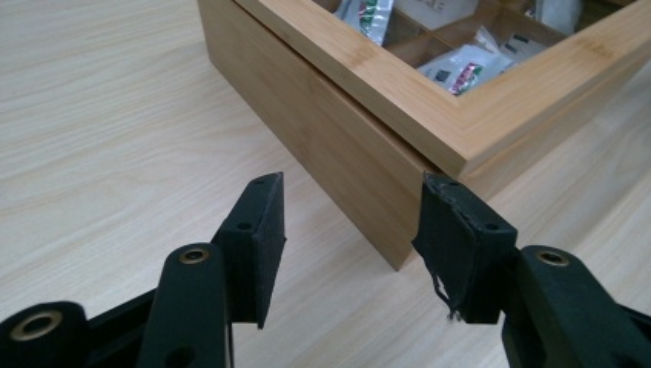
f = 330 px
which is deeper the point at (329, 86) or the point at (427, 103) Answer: the point at (329, 86)
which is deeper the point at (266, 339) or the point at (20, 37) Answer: the point at (20, 37)
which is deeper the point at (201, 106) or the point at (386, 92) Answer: the point at (201, 106)
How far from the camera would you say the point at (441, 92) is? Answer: around 5.1 inches
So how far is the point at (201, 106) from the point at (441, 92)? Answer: around 7.2 inches
